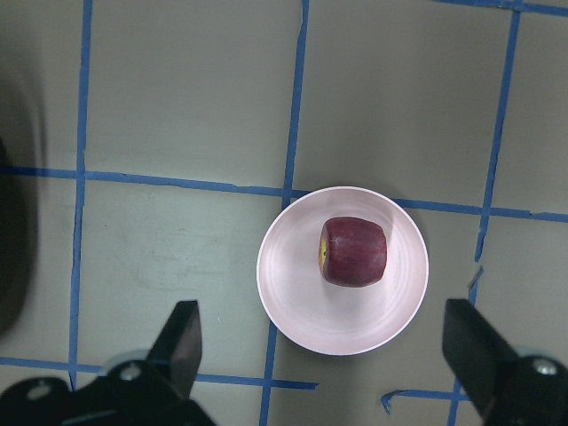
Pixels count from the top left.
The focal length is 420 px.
[request] If someone wrote a minus sign in front of their answer for the length of the plate at (293,284) minus the length of the apple, did they err?
[reply] yes
[request] When resizing the outline of the apple to match the plate at (293,284), would a scale factor above 1 be an error?
[reply] no
